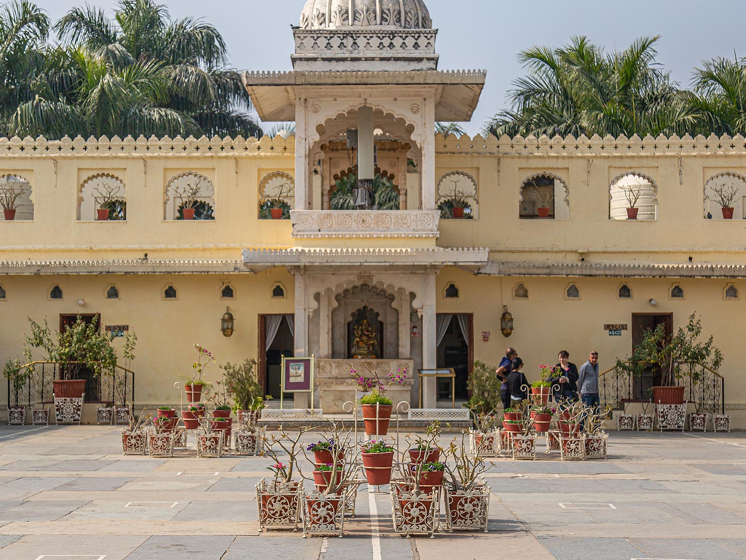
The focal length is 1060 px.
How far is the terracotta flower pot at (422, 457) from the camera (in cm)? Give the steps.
Opposite edges: (408, 453), (440, 452)
Actual size ≈ 31.7 cm
Size in the image = √((440 − 408)² + (453 − 452)²) = 32 px
Depth = focal length × actual size / size in the image = 1060 × 31.7 / 32 = 1050.1 cm
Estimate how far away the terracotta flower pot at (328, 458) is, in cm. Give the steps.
Opposite edges: (314, 457), (344, 456)
Actual size ≈ 29.7 cm
Size in the image = √((344 − 314)² + (457 − 456)²) = 30 px
Depth = focal length × actual size / size in the image = 1060 × 29.7 / 30 = 1049.4 cm
